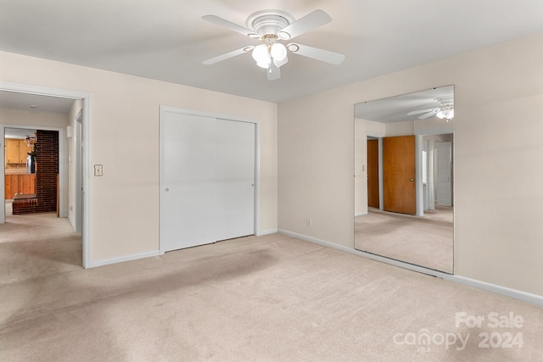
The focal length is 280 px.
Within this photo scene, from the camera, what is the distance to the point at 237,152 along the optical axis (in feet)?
15.2

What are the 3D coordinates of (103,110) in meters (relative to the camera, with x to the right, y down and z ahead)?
(-2.01, -0.84, 3.38)

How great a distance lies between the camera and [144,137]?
367cm

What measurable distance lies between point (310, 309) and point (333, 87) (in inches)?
118

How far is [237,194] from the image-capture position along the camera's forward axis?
4656 millimetres

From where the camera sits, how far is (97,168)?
335 centimetres

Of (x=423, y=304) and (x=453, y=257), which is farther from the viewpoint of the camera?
(x=453, y=257)

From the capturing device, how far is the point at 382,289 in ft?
8.97

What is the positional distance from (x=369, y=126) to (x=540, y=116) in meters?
1.68

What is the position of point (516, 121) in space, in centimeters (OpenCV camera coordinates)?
(220, -53, 254)

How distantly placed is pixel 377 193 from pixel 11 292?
13.6ft

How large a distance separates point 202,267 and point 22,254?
2.57m

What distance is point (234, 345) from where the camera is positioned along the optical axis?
6.17ft

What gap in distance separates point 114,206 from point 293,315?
2.55m

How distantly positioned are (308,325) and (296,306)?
29 centimetres

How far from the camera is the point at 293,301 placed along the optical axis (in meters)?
2.49

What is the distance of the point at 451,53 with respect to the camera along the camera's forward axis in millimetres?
2840

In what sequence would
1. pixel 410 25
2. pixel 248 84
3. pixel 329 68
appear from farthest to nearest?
pixel 248 84 > pixel 329 68 > pixel 410 25

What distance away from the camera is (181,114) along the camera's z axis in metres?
4.00

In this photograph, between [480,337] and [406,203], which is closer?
[480,337]

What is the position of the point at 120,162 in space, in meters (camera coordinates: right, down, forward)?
(-1.87, -0.23, 3.49)

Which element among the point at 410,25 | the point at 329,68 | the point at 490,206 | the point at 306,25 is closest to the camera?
the point at 306,25

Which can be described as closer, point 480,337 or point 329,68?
point 480,337
